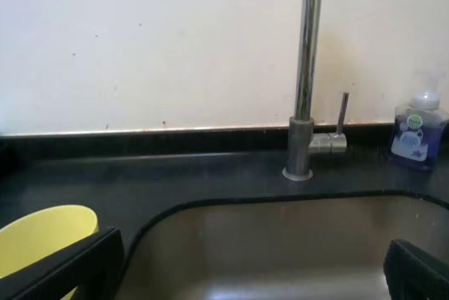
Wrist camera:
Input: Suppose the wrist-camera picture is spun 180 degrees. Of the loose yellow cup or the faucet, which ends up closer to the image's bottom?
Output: the faucet
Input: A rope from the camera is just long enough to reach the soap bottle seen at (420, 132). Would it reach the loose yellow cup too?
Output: yes
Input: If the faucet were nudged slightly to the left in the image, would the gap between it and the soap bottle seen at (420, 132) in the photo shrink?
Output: no
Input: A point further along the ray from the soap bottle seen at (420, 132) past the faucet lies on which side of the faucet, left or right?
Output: left
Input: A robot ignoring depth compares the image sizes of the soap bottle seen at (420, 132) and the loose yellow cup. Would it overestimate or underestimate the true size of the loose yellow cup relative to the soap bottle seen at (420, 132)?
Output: overestimate
